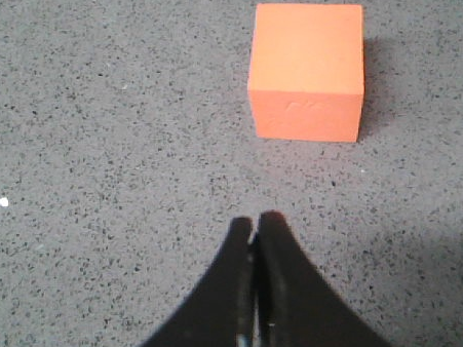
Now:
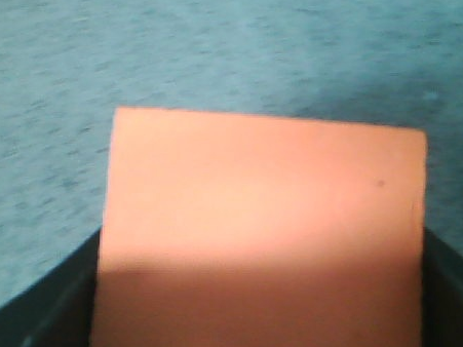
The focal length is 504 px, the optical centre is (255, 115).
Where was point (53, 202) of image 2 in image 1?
[55, 111]
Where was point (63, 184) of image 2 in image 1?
[63, 100]
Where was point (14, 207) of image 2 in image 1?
[25, 117]
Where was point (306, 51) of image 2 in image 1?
[235, 15]
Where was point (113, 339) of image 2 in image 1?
on the gripper
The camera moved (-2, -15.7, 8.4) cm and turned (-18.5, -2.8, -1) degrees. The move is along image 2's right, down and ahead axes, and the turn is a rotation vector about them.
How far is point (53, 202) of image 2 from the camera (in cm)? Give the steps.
Same point in image 1: (55, 111)
Lens distortion: small
With the camera's turn undone = (55, 111) rotated by (18.5, 2.8, 1) degrees = (74, -60)
Parallax in y = -60 - 202 = -262 px
Pixels from centre = -60 - 115 = -175 px
Depth = (focal length * move down - pixels from centre * move ahead) / parallax = (504 * (-15.7) - (-175) * 8.4) / (-262) = (-7912.8 - (-1470)) / (-262) = -6442.8 / (-262) = 24.6 cm
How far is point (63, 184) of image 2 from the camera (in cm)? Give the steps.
Same point in image 1: (63, 100)
Lens distortion: small
With the camera's turn undone = (63, 100) rotated by (18.5, 2.8, 1) degrees = (81, -72)
Parallax in y = -72 - 184 = -256 px
Pixels from centre = -72 - 115 = -187 px
Depth = (focal length * move down - pixels from centre * move ahead) / parallax = (504 * (-15.7) - (-187) * 8.4) / (-256) = (-7912.8 - (-1570.8)) / (-256) = -6342 / (-256) = 24.8 cm
